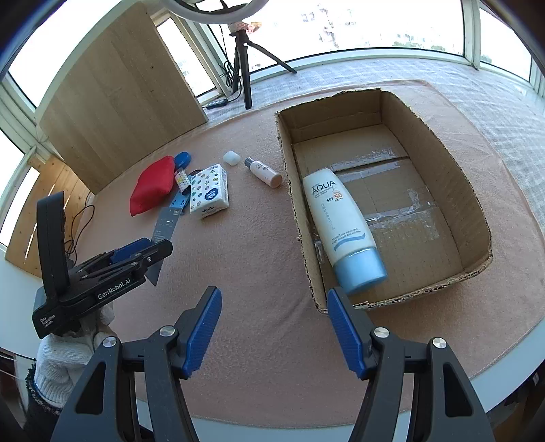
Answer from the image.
**Question:** Could you check which is nearer to the camera, the point at 402,137 or the point at 287,104?
**Answer:** point at 402,137

**Question:** Which has the lower depth value, the point at 93,203 or the point at 415,143?
**Answer:** point at 415,143

**Question:** Please compare the point at 436,279 and the point at 380,153 and say which is nearer to the camera.
**Answer:** point at 436,279

**Question:** How far away from the viewer does the point at 165,142 sit in inches? Leave out the unit.
**Answer:** 18.5

